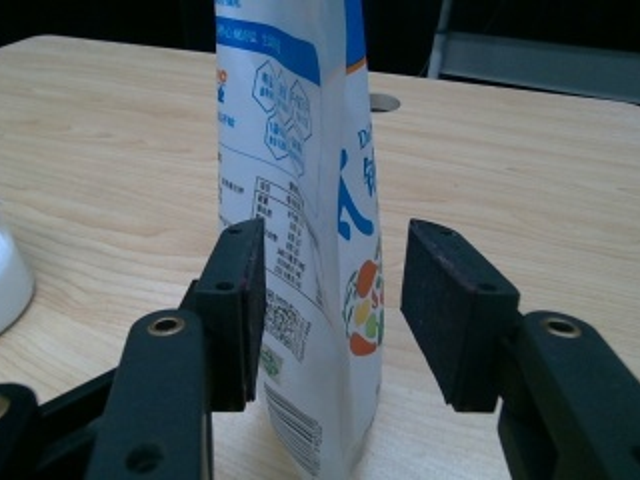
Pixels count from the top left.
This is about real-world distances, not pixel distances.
the spot at pixel (483, 59) to the spot at pixel (61, 289) dist: 156.0 cm
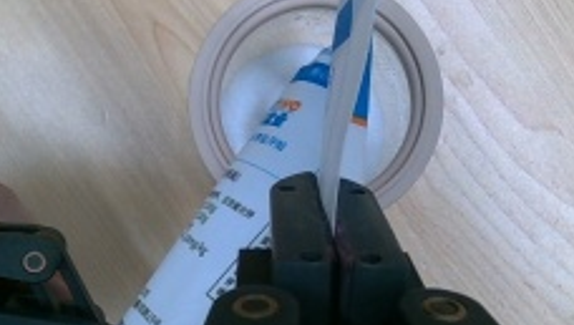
the spot at pixel (164, 3) to the jar located at (247, 96) dist: 11.3 cm
